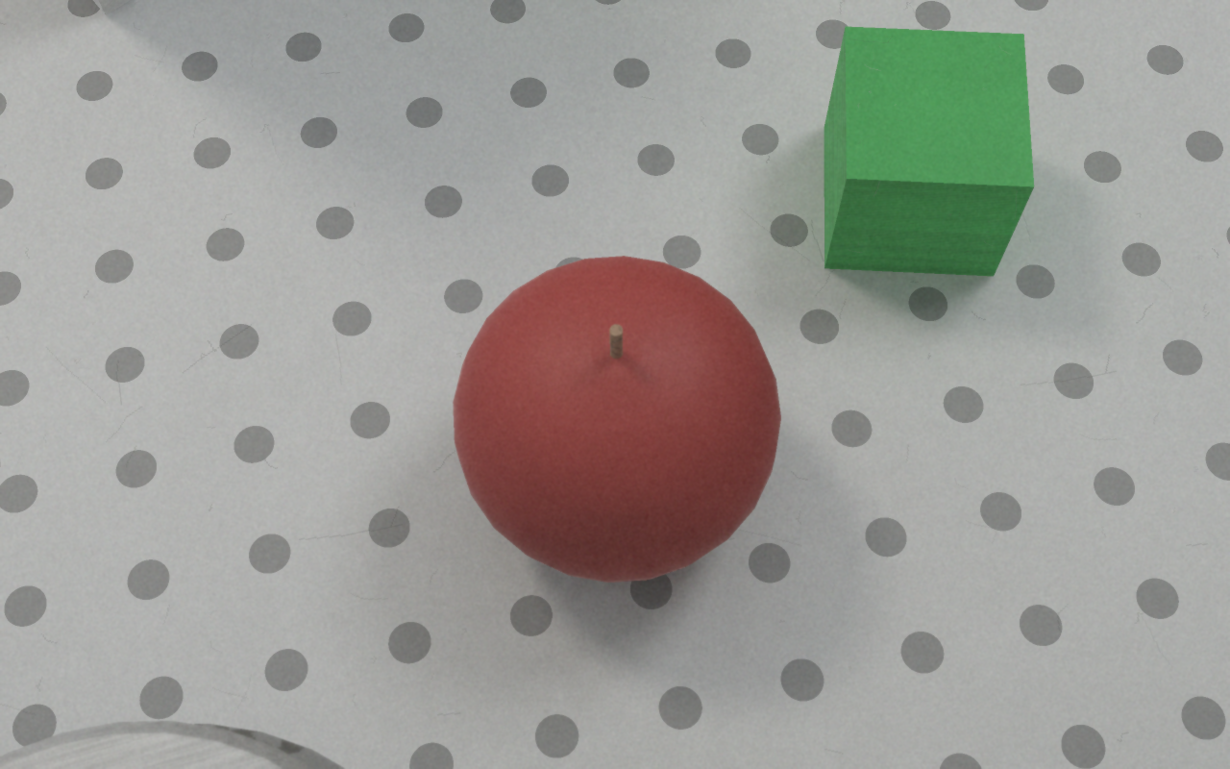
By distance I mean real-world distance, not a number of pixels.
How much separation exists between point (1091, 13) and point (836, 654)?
19.1cm

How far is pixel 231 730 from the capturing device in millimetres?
223

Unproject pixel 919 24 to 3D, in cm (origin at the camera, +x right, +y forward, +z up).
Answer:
(8.1, 41.9, 9.6)

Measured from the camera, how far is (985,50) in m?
0.365

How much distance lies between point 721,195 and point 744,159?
13mm

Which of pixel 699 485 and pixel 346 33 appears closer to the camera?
pixel 699 485

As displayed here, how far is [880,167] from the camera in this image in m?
0.352

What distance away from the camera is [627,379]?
30.5cm

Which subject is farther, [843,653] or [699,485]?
[843,653]

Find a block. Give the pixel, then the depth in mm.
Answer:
[926,151], 353 mm

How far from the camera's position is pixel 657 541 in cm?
31.3

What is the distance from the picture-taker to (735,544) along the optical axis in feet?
1.177

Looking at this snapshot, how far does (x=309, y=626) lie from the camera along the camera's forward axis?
0.351 meters

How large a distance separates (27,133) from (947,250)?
23.6 centimetres

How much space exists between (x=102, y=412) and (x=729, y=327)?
0.156m

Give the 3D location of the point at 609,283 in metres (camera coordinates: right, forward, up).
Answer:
(-0.001, 0.318, 0.021)

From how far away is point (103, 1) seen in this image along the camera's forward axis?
0.416 m

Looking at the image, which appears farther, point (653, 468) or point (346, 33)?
point (346, 33)
